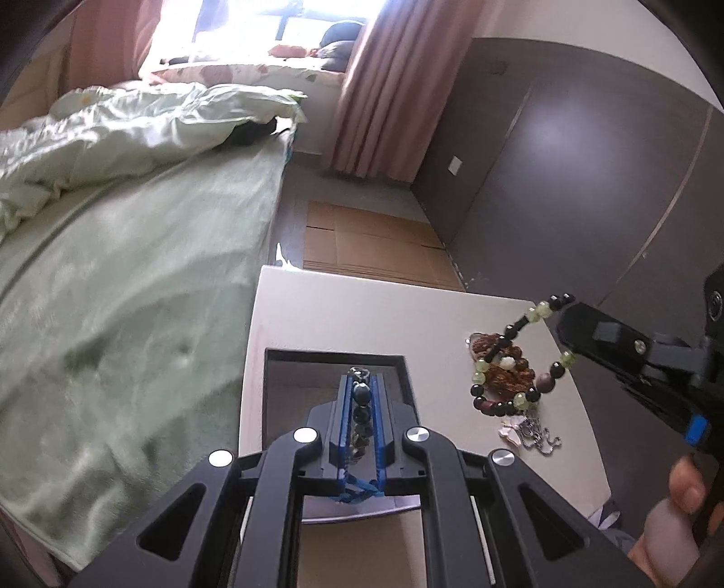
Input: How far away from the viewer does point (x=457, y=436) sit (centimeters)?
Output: 24.0 cm.
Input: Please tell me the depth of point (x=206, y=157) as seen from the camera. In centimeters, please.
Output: Estimated at 47.0 cm.
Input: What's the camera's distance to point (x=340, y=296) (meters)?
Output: 0.316 m or so.
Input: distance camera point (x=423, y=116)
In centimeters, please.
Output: About 130.1 cm.
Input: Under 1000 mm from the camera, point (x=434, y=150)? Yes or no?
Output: no
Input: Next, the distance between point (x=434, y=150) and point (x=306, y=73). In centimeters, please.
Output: Around 89.5 cm, point to point.
